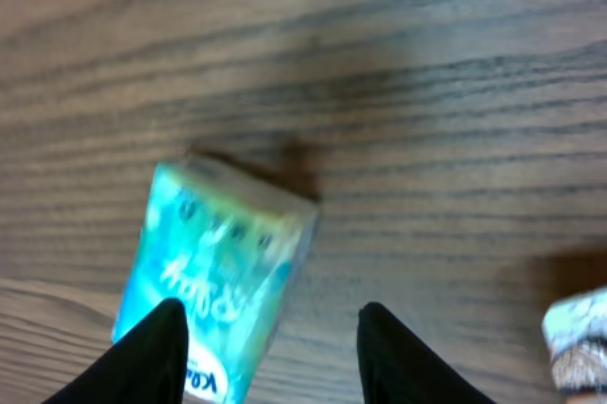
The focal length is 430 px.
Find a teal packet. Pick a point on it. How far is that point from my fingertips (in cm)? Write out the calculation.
Where the fingertips would meet: pixel (274, 322), depth: about 9.5 cm
Teal packet: pixel (228, 232), depth: about 12.6 cm
Forward = object depth - fingertip depth = 12.6 - 9.5 = 3.1 cm
Right of the fingertips: about -1.4 cm
Down from the fingertips: about -1.5 cm
Total distance = sqrt(forward^2 + right^2 + down^2) = sqrt(3.1^2 + (-1.4)^2 + (-1.5)^2) = 3.7 cm
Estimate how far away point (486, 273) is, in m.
0.14
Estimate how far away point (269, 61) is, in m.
0.15
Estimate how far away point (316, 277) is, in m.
0.16
